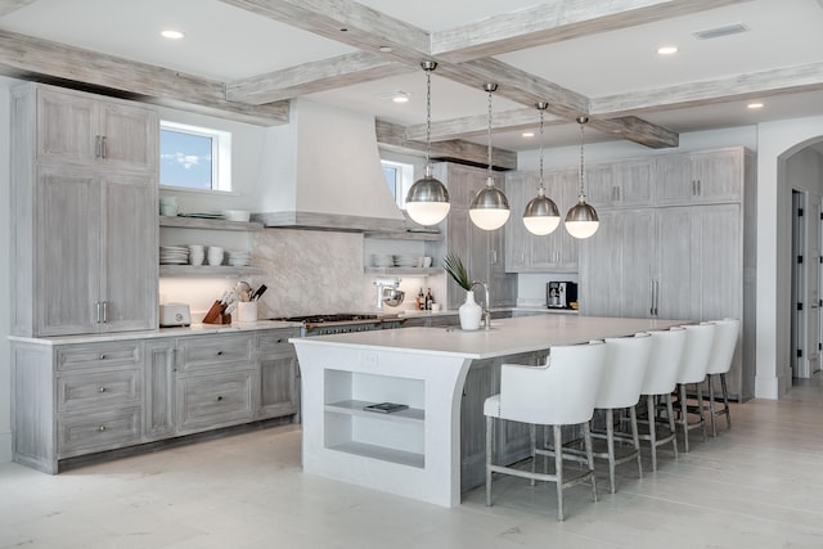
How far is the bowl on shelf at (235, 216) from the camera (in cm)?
636.7
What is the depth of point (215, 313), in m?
6.121
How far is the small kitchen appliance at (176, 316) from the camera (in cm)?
575.8
